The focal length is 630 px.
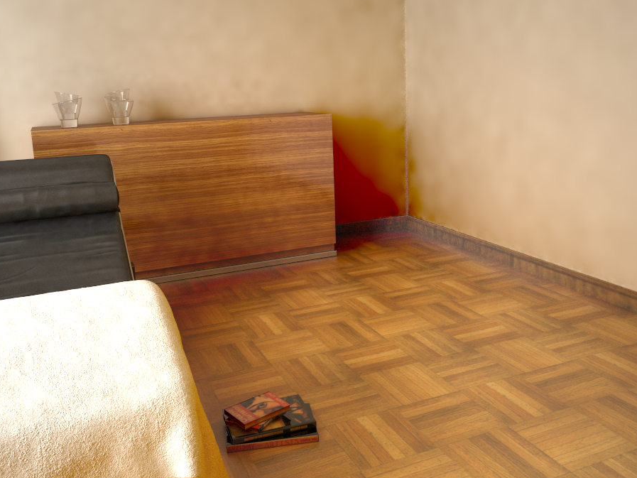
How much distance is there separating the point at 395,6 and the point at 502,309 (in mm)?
2346

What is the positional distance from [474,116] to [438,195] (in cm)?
67

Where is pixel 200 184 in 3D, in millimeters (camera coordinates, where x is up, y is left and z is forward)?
(311, 668, 3545)

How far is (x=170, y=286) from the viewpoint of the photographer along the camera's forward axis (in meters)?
3.52

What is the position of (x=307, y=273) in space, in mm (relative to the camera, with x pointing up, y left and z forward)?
(-196, 62, 3668)

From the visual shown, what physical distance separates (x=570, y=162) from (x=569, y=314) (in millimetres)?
767

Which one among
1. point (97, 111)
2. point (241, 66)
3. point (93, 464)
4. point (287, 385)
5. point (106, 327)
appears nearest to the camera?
point (93, 464)

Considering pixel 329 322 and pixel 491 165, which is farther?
pixel 491 165

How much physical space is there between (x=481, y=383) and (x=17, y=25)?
9.92 ft

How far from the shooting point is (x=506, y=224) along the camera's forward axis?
364cm

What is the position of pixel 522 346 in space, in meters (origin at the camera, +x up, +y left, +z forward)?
(-0.44, -0.83, 2.59)

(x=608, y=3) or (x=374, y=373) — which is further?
(x=608, y=3)

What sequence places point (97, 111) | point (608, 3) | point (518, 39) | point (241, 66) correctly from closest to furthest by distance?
point (608, 3), point (518, 39), point (97, 111), point (241, 66)

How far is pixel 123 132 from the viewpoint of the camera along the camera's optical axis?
3319mm

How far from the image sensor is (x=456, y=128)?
3.94 m

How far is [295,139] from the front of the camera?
371 centimetres

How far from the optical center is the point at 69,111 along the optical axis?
129 inches

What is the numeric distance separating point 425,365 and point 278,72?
91.7 inches

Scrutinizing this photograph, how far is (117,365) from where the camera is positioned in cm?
158

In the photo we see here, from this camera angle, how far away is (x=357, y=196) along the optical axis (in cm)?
446

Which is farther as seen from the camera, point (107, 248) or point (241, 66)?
point (241, 66)

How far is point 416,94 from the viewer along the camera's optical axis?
14.2 feet

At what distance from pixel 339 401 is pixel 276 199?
1.76m
